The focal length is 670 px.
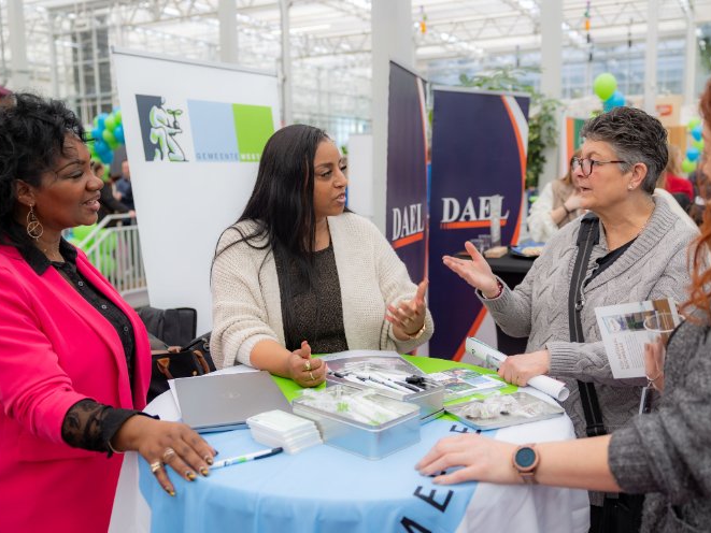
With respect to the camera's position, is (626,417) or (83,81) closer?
(626,417)

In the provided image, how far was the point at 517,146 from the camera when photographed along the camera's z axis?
13.8ft

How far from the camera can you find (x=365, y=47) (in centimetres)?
2220

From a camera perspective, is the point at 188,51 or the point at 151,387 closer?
the point at 151,387

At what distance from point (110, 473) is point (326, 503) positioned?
2.73 feet

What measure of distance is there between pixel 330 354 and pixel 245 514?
0.95m

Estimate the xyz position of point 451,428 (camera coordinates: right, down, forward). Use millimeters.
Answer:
(206, 349, 1435)

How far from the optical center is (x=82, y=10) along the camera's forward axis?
1519 cm

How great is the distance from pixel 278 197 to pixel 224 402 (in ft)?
2.82

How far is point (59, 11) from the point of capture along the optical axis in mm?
15398

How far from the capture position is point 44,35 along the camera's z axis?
19310 mm

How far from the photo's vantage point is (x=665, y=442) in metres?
1.03

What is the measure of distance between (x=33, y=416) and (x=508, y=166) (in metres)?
3.35

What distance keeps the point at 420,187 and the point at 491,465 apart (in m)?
2.55

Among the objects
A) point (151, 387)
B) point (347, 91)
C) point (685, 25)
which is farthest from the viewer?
point (347, 91)

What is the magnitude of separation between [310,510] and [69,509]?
817 mm

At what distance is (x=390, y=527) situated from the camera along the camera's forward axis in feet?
3.68

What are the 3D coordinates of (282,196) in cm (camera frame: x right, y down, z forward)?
(-24, -23, 223)

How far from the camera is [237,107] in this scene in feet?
12.1

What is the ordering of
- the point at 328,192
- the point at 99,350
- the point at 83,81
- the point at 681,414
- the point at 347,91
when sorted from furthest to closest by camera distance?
the point at 347,91, the point at 83,81, the point at 328,192, the point at 99,350, the point at 681,414

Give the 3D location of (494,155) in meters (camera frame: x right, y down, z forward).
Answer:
(0.85, -0.68, 4.09)

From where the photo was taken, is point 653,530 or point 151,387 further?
point 151,387

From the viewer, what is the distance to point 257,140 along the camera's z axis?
3.80m
